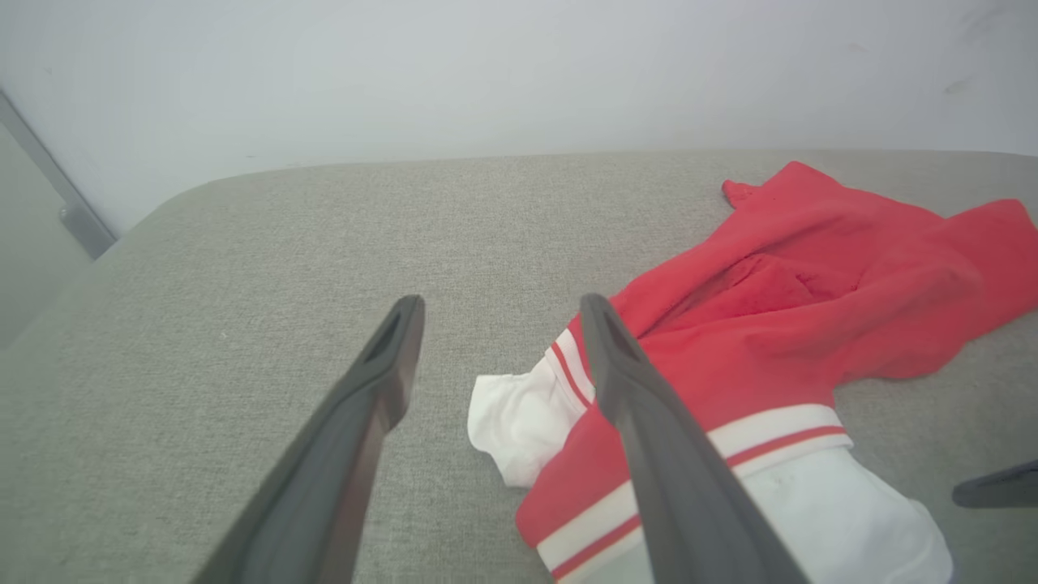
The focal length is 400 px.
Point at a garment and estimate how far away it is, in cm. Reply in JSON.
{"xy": [816, 327], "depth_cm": 18.3}
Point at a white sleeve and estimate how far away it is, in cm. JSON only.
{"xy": [524, 408], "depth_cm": 19.5}
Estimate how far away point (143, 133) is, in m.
0.588
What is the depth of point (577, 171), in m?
0.396
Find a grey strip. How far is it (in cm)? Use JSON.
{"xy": [77, 216], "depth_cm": 65.1}
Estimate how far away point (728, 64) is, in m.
0.547
